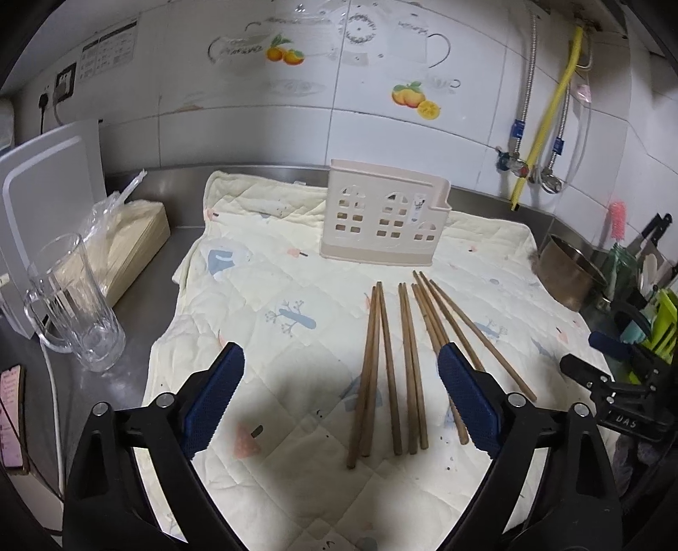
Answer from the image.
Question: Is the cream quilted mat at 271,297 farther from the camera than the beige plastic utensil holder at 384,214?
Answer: No.

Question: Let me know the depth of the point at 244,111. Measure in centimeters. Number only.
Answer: 36.6

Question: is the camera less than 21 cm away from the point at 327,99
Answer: No.

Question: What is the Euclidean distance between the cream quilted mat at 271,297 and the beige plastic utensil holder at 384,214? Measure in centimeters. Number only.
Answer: 19.2

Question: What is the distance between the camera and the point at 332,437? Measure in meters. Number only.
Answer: 0.189

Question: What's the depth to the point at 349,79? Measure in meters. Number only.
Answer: 0.356

